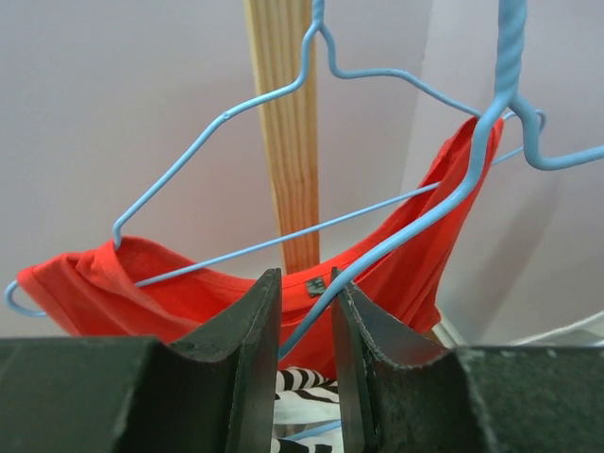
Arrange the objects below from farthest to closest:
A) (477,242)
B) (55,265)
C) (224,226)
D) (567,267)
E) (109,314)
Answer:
(224,226) > (477,242) > (567,267) > (109,314) > (55,265)

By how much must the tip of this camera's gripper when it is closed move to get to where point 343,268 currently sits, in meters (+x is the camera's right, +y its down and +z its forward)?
(0.031, 0.015, 0.184)

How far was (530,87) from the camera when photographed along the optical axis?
36.9 cm

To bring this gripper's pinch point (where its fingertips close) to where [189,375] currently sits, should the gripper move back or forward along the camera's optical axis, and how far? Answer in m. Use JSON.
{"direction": "back", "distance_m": 0.105}

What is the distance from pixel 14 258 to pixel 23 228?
4.9 cm

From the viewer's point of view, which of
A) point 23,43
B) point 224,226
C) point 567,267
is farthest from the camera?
point 224,226

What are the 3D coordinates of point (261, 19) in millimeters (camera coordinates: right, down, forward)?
(-32, -141, 243)

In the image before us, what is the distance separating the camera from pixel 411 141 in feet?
2.014

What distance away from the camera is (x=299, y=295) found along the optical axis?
1.077 feet

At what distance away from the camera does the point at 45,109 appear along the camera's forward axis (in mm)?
361

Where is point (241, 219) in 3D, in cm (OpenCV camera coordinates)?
(-10.5, -2.0, 57.1)

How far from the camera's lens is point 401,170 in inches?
25.86

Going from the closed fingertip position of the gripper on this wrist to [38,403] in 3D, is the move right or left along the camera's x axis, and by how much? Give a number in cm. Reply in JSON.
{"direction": "left", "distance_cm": 2.1}

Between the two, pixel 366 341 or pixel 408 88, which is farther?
pixel 408 88

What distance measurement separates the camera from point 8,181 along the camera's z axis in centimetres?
39.0

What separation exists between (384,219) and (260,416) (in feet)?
2.201

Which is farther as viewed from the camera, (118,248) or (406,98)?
(406,98)

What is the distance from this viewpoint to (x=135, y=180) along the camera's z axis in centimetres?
45.3

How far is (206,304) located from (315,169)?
0.163 metres

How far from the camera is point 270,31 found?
9.93 inches

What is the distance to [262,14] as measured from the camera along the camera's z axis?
9.53 inches

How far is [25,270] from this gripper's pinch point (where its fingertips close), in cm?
16.6

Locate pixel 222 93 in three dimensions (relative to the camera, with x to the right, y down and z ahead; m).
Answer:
(-0.101, -0.160, 0.427)

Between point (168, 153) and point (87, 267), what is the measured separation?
0.896ft

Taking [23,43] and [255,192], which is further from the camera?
[255,192]

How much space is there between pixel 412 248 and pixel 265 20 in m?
0.219

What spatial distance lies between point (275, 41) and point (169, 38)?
0.171 m
